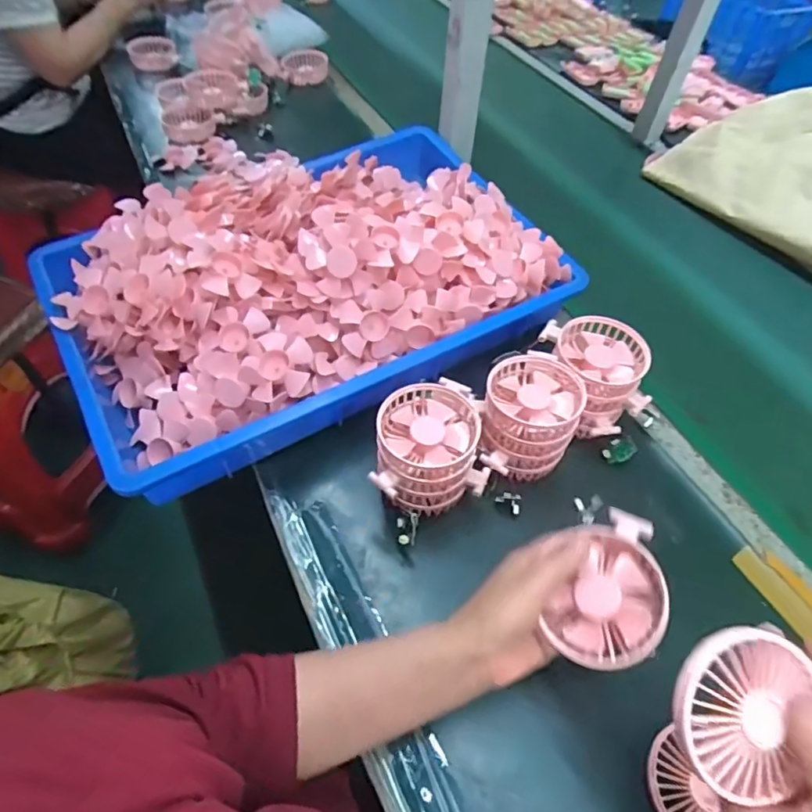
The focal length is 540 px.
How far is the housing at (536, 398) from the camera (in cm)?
51.9
